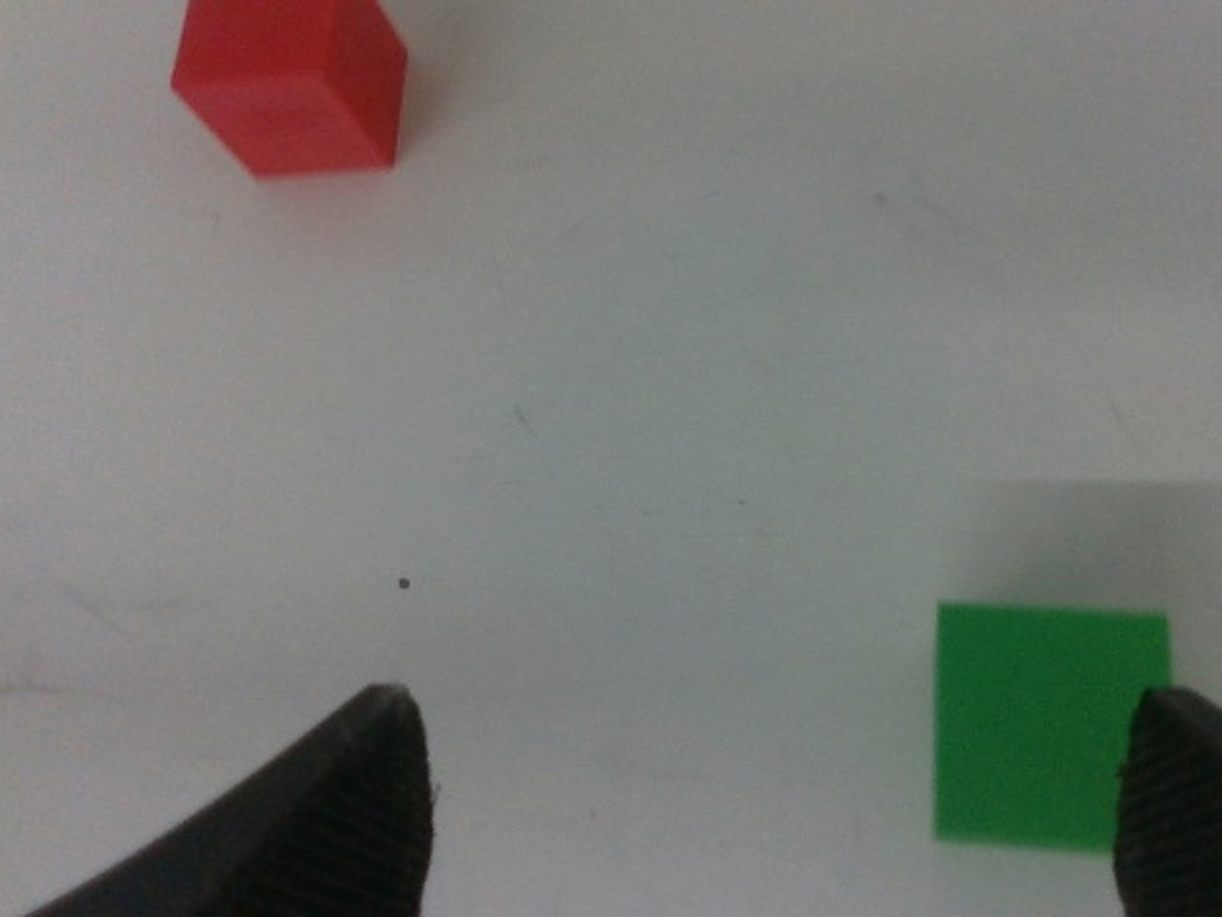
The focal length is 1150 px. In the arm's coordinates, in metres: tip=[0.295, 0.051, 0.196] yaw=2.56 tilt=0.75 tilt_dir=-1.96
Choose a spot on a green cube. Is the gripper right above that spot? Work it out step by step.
Green cube: pixel (1050, 722)
Spot straight below the gripper: (871, 855)
Gap right in the image ≈ 0.043 m
Gap up in the image ≈ 0.026 m
Image right, in the arm's axes = (cos(yaw), sin(yaw)) = (cos(2.56), sin(2.56)) = (-0.836, 0.549)
Image up, in the arm's axes = (-sin(yaw), cos(yaw)) = (-0.549, -0.836)
Move = gap right × image right + gap up × image up = 0.043 × (-0.836, 0.549) + 0.026 × (-0.549, -0.836) = (-0.050, 0.002) m
Goal = tip + move = (0.295, 0.051) + (-0.050, 0.002) = (0.245, 0.053) m
Distance to move = √((-0.050)² + 0.002²) = 0.050 m
Lined up (within 0.02 m)? 0.050 ≥ 0.02, so no
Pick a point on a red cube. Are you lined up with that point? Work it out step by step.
Red cube: pixel (286, 82)
Spot straight below the gripper: (871, 855)
Gap right in the image ≈ -0.160 m
Gap up in the image ≈ 0.213 m
Image right, in the arm's axes = (cos(yaw), sin(yaw)) = (cos(2.56), sin(2.56)) = (-0.836, 0.549)
Image up, in the arm's axes = (-sin(yaw), cos(yaw)) = (-0.549, -0.836)
Move = gap right × image right + gap up × image up = -0.160 × (-0.836, 0.549) + 0.213 × (-0.549, -0.836) = (0.017, -0.266) m
Goal = tip + move = (0.295, 0.051) + (0.017, -0.266) = (0.312, -0.215) m
Distance to move = √(0.017² + (-0.266)²) = 0.267 m
Lined up (within 0.02 m)? 0.267 ≥ 0.02, so no
